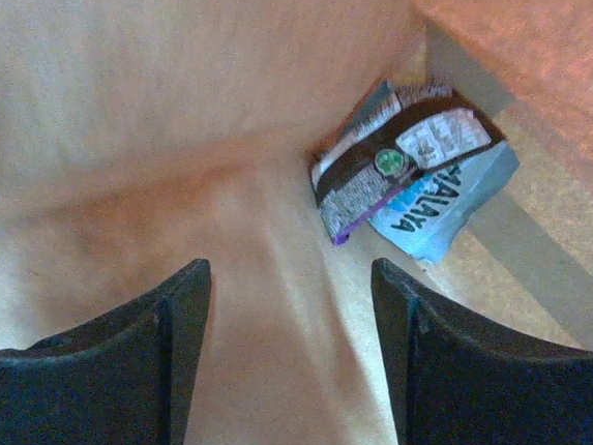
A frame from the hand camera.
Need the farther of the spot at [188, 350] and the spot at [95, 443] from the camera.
Looking at the spot at [188, 350] and the spot at [95, 443], the one further back is the spot at [188, 350].

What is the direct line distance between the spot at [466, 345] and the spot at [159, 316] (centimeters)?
Measured point to point, the spot at [466, 345] and the spot at [159, 316] are 6.7 cm apart.

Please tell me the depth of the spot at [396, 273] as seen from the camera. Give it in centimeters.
The camera's distance to the spot at [396, 273] comes out to 12.6 cm.

